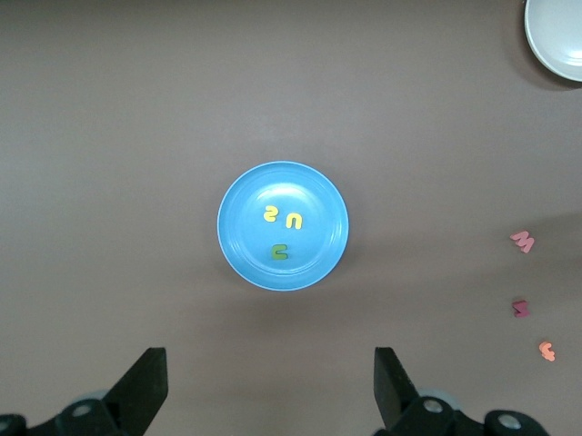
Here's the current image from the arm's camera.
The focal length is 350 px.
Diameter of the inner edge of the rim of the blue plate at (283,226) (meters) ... 0.184 meters
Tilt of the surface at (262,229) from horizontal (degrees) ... 1°
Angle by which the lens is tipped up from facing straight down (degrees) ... 6°
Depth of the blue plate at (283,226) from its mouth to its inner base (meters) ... 0.016 meters
